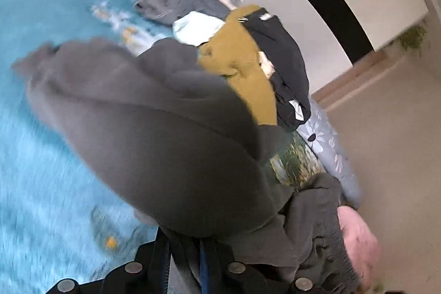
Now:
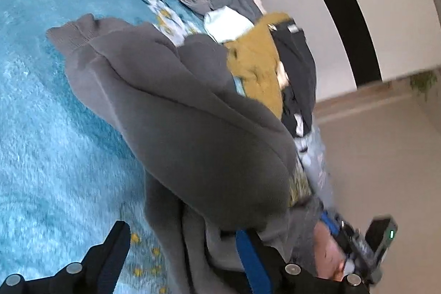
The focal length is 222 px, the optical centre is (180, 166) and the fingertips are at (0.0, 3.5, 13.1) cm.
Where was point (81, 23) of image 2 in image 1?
[38, 52]
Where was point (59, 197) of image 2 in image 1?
[27, 205]
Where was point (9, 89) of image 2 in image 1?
out of view
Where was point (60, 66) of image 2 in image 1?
[24, 92]
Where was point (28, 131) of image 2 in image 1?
out of view
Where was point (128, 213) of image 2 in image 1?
[103, 217]
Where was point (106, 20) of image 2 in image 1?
[63, 46]
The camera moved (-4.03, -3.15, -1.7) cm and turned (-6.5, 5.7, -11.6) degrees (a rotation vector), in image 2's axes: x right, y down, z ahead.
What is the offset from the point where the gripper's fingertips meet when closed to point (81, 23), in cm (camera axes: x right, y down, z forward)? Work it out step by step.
Match in image 1: (38, 52)
Lens distortion: too large to triangulate
Depth ≈ 15.5 cm
Right of the camera ≈ -8.9 cm
Down from the camera ≈ -13.0 cm
Offset = (right, down, depth) - fingertips = (-8.9, -13.0, 15.5) - (0.0, 3.5, 13.1) = (-8.9, -16.5, 2.4) cm
If I closed now, would that point be between the fingertips? no
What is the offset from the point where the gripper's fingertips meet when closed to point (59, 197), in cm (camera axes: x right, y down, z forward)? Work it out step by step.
Match in image 1: (27, 205)
Lens distortion: too large to triangulate
Depth ≈ 13.6 cm
Right of the camera ≈ -8.3 cm
Down from the camera ≈ 2.1 cm
Offset = (right, down, depth) - fingertips = (-8.3, 2.1, 13.6) - (0.0, 3.5, 13.1) = (-8.3, -1.4, 0.5) cm
If I closed now, would that point be between the fingertips? no
